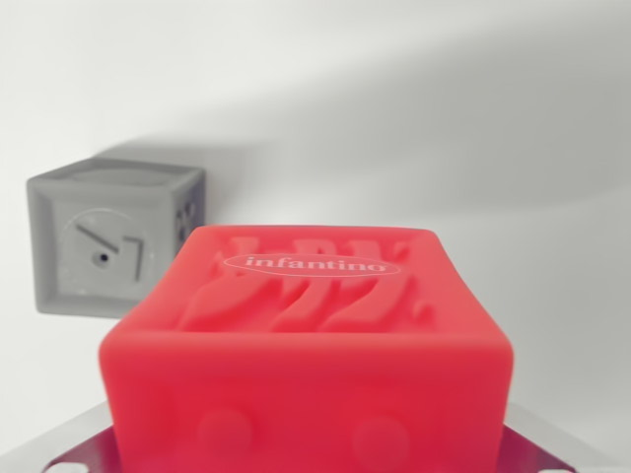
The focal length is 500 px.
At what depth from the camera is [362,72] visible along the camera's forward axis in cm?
22.2

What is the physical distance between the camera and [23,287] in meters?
0.253

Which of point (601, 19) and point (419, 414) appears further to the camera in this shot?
point (601, 19)

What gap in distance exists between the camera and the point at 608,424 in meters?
0.273

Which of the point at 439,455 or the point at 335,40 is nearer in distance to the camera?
the point at 439,455

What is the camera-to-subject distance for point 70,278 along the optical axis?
19.7 centimetres

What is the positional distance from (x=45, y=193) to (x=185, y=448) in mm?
147

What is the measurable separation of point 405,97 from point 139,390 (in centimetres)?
18.7

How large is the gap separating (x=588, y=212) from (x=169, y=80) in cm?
20.4

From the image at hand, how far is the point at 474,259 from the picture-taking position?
0.810 feet

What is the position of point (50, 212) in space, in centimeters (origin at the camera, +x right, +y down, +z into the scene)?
(-10.2, -1.0, 18.8)

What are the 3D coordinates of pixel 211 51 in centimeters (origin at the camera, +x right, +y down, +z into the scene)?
(-4.9, -8.2, 22.0)

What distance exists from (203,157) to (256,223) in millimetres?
40

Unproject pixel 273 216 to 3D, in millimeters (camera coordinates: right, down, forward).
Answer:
(-24, -11, 241)

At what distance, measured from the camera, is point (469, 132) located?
0.752 feet

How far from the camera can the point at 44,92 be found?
0.741 ft

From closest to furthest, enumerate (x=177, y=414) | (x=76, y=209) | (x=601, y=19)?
1. (x=177, y=414)
2. (x=76, y=209)
3. (x=601, y=19)

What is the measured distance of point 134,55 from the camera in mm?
221

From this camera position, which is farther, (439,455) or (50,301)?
(50,301)

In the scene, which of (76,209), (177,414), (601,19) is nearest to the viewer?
(177,414)

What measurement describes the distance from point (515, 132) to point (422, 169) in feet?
0.146

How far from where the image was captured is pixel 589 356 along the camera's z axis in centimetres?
26.2

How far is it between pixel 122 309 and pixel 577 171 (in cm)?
21.0
